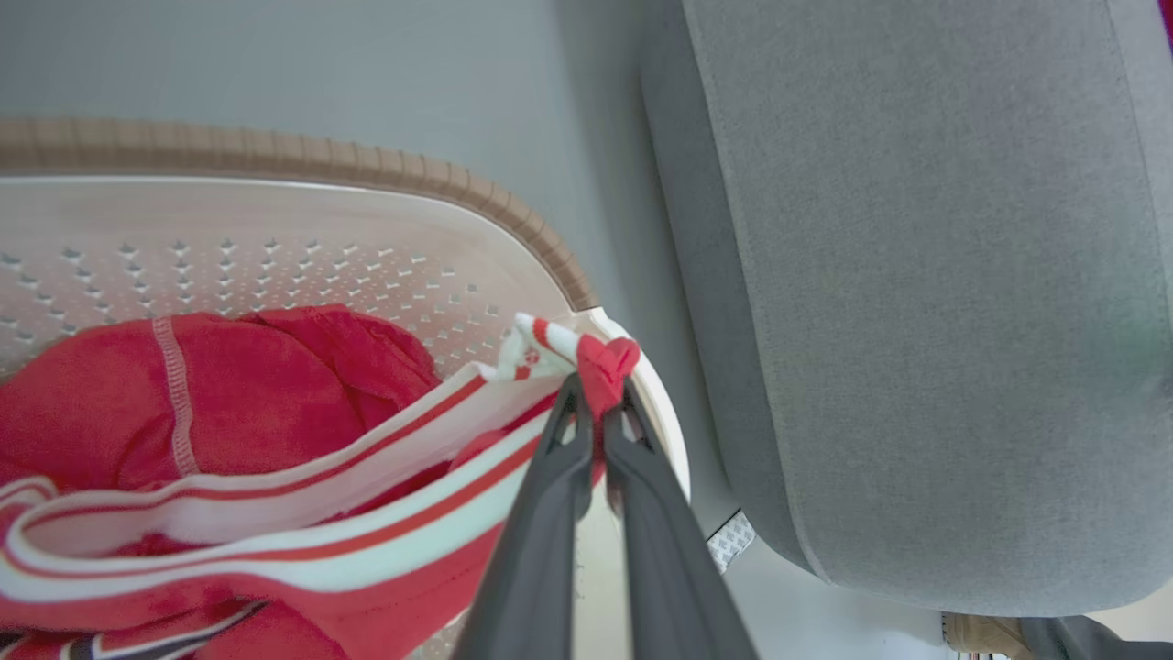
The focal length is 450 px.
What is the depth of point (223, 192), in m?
0.114
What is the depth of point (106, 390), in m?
0.169
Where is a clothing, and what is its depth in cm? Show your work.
Position in the image: (275, 395)
Edge pixels: (202, 313), (225, 474)
Size in pixels = sqrt((225 - 202)^2 + (474 - 313)^2) = 163 px
True size ≈ 6.9 cm
Distance = focal length * true size / size in pixels = 450 * 6.9 / 163 = 19.0 cm
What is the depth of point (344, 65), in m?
0.284
